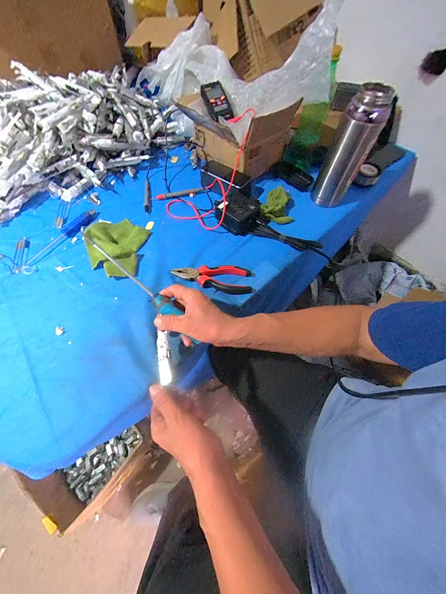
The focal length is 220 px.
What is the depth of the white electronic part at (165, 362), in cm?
33.9
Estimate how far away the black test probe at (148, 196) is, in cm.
56.9
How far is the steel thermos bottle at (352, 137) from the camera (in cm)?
47.7
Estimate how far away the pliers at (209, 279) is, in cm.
44.4
